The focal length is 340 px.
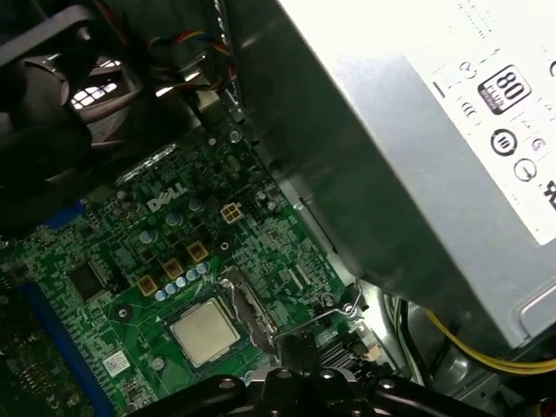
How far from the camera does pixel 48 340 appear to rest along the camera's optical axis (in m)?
0.19

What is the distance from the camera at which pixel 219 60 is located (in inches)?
7.01

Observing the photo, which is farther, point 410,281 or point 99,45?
point 410,281

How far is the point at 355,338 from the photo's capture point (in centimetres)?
21.3

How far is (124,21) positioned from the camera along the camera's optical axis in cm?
13.3

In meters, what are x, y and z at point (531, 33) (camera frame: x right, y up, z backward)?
(0.062, 0.044, -0.083)

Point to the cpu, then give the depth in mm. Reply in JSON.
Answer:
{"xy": [206, 330], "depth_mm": 207}

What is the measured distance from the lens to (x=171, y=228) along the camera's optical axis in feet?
0.71

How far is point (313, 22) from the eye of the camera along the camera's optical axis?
8.2 cm

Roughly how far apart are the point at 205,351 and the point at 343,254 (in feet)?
0.34

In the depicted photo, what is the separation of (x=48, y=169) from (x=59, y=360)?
4.88 inches

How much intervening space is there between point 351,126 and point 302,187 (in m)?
0.11

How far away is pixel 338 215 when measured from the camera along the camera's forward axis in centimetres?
16.1

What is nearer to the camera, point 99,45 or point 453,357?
point 99,45

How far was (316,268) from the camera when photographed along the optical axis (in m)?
0.22

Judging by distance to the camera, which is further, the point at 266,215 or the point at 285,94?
the point at 266,215

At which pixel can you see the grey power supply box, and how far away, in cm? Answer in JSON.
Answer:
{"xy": [417, 148], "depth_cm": 8.1}

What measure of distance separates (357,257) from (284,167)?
0.07 m

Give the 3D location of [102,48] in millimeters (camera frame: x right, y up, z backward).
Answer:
(-47, 44, -90)
